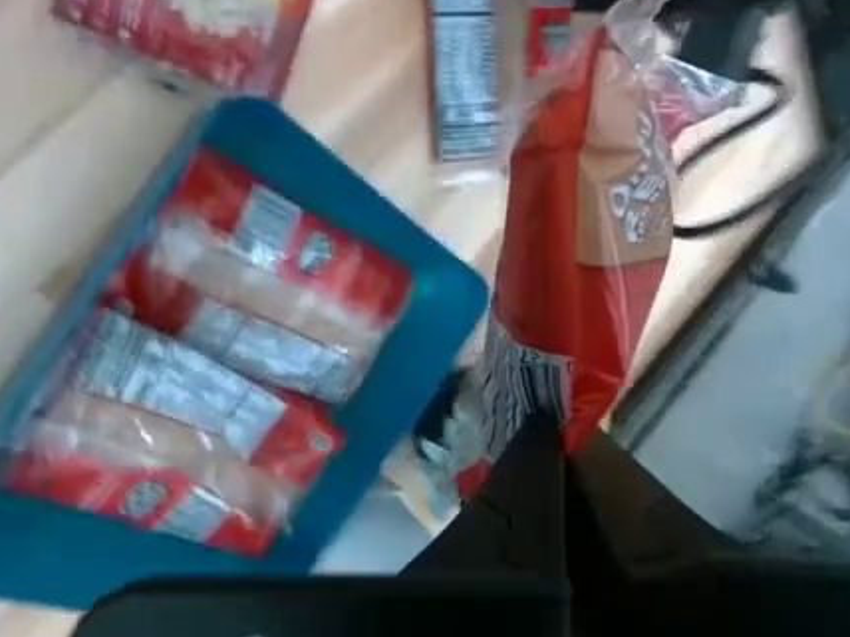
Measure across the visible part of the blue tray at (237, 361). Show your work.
Real span ≈ 27.8 cm
Edge pixels: (64, 608), (365, 181)
Apparent span = sqrt((365 - 64)^2 + (608 - 181)^2) = 522 px
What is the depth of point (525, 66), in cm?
45.6
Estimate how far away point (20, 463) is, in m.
0.305
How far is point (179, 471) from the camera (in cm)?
34.9
